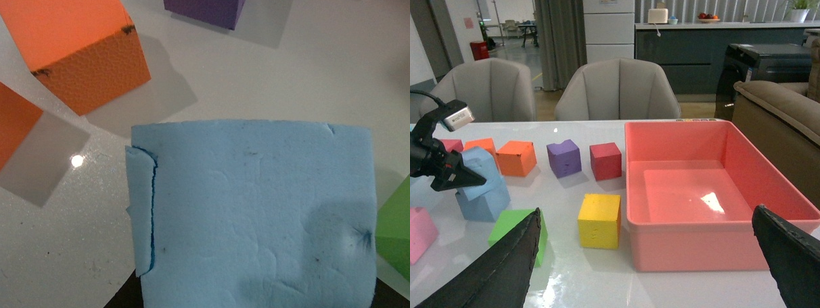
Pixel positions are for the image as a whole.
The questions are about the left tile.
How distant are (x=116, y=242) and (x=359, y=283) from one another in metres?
0.153

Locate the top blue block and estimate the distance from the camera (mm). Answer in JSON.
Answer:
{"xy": [260, 213], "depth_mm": 62}

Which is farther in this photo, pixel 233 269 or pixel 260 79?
pixel 260 79

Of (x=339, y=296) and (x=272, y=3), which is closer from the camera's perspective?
(x=339, y=296)

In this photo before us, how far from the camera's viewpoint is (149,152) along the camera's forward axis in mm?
64

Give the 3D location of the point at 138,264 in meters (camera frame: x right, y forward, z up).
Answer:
(-0.015, 0.062, -0.026)

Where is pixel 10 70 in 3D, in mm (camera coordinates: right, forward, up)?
(-149, 205, 64)

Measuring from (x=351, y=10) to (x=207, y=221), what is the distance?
25.2cm

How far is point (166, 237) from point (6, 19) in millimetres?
154

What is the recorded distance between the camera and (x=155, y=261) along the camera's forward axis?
0.202ft

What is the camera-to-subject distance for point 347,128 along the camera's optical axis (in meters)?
0.066

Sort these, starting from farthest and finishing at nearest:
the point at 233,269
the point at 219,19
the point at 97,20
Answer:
1. the point at 219,19
2. the point at 97,20
3. the point at 233,269

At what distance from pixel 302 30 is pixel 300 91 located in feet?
0.185

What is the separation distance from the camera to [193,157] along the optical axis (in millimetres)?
64

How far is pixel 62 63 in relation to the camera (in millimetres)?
141

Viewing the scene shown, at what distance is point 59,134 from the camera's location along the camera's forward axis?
0.637 feet

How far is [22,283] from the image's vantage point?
0.170 m

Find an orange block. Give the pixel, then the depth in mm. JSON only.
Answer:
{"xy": [84, 50], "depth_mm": 142}

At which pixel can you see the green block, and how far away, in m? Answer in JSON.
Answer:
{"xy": [404, 226], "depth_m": 0.148}

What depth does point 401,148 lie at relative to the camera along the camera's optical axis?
0.200 meters
